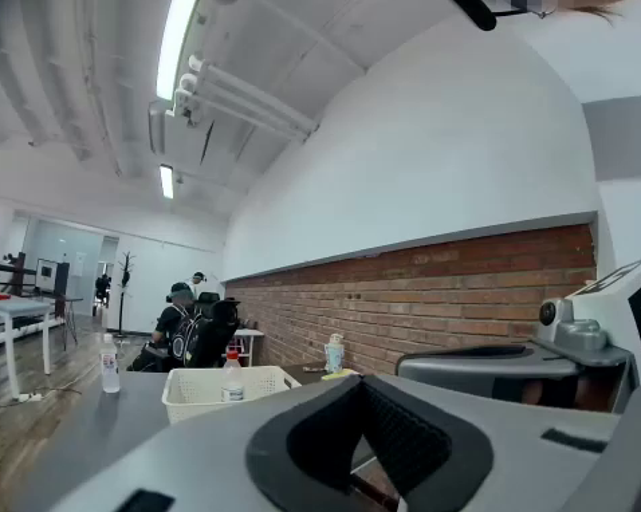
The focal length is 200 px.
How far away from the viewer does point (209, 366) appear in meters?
1.450

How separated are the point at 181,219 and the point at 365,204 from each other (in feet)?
16.291

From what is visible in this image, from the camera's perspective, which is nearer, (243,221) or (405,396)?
(405,396)

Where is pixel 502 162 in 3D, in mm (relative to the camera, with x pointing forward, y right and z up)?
(518, 621, 354)

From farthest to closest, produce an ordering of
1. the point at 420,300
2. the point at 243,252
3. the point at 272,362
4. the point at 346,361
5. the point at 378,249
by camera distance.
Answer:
the point at 243,252 → the point at 272,362 → the point at 346,361 → the point at 378,249 → the point at 420,300

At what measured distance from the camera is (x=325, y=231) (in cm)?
133.0

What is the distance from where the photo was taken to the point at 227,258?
4.363m

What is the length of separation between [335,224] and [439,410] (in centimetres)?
122.4

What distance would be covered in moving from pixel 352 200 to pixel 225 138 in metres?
2.569

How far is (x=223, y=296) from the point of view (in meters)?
4.791

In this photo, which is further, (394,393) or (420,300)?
(420,300)

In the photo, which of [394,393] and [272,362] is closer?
[394,393]

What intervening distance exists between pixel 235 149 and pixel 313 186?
2.054 m

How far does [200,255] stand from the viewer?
15.289 feet

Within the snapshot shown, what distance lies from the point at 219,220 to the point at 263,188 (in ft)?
8.843

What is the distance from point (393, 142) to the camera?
99.2 centimetres

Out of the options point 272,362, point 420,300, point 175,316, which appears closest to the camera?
point 420,300

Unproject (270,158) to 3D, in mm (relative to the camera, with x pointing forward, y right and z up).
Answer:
(2965, -779, 1459)

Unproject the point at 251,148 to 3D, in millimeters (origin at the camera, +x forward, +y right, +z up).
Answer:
(2791, -1023, 1554)

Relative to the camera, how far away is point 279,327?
1897mm

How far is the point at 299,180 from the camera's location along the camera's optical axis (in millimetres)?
1897

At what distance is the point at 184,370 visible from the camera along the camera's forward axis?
0.546 metres

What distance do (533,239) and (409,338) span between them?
2.138ft
